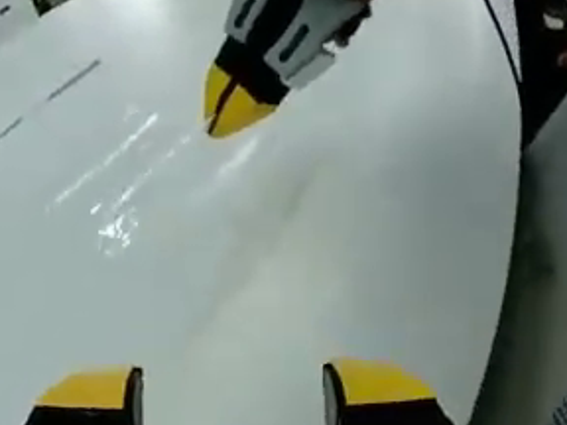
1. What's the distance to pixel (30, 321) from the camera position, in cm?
~25.0 cm
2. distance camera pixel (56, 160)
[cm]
~39.1 cm
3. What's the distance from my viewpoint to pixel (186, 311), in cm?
~24.8 cm
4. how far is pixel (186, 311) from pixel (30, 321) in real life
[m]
~0.118 m
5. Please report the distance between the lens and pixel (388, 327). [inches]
~8.8 in
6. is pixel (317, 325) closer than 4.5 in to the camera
No
